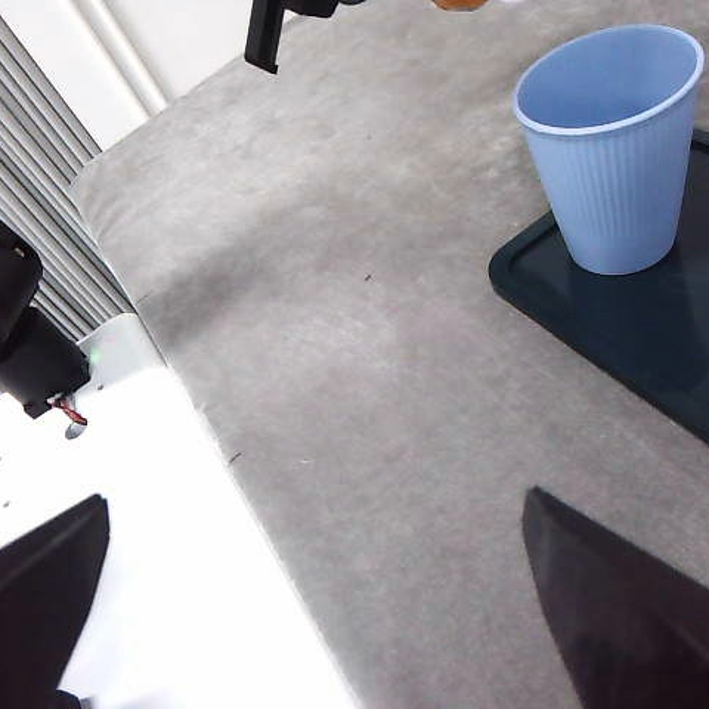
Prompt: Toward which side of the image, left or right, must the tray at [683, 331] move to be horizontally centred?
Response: left

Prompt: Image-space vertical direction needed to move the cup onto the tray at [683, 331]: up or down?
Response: down

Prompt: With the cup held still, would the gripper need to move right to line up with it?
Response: yes

